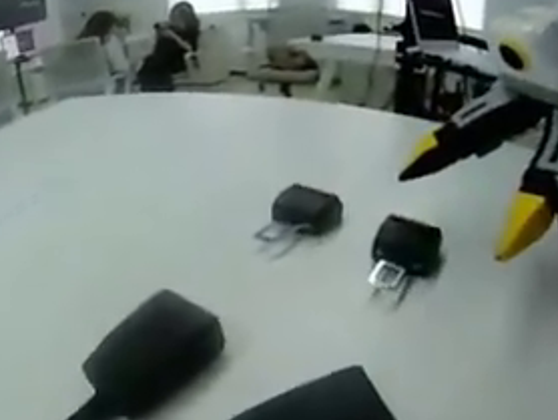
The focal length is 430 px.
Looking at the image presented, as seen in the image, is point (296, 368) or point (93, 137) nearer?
point (296, 368)

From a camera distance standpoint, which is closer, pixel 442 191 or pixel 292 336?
pixel 292 336

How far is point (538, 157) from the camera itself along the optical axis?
260 millimetres

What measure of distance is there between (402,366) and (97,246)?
0.287m

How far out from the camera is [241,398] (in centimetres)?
21.9

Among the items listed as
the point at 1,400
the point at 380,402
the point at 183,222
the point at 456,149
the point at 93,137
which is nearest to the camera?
the point at 380,402

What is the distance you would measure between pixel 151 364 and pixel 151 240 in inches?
7.18

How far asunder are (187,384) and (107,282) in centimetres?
13.5

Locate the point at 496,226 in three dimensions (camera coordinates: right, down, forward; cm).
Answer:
(22.3, 0.5, 40.0)

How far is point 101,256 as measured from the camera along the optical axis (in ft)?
1.173

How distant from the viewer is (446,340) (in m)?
0.258

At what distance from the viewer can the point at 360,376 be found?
197 millimetres

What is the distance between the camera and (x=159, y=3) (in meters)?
4.797

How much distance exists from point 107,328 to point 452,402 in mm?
232

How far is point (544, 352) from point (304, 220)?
0.718 ft

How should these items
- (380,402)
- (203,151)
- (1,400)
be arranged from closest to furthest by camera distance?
(380,402)
(1,400)
(203,151)

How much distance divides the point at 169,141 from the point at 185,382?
47.7 cm

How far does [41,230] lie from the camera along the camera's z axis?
1.362 feet

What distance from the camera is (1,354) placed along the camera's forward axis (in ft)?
0.816

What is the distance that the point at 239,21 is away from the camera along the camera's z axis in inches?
175.80

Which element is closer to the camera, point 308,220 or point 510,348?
point 510,348

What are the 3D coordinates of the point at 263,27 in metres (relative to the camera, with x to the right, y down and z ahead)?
(-0.131, -1.962, 4.238)

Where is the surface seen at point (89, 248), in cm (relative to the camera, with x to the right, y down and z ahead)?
(-17.7, 2.9, 37.1)
